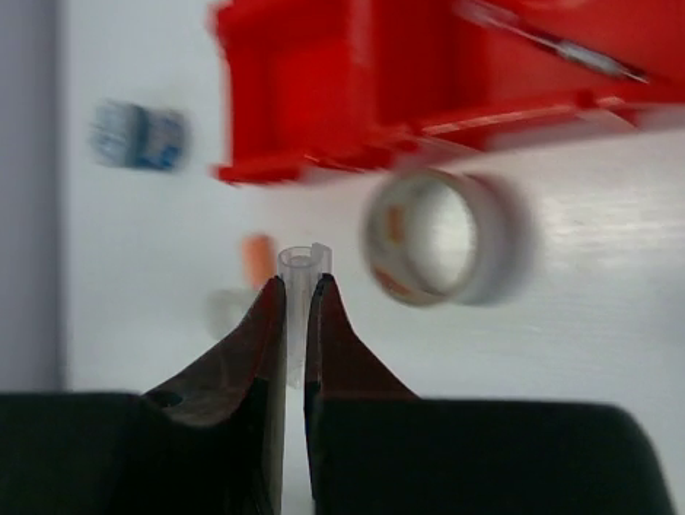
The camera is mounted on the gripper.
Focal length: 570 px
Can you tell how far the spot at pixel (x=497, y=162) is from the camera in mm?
362 millimeters
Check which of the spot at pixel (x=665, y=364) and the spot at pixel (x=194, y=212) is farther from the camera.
the spot at pixel (x=194, y=212)
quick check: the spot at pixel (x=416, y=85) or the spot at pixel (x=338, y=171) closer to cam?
the spot at pixel (x=416, y=85)
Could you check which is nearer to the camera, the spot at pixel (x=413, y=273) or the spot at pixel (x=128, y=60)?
the spot at pixel (x=413, y=273)
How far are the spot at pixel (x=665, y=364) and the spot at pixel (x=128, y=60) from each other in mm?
605 millimeters
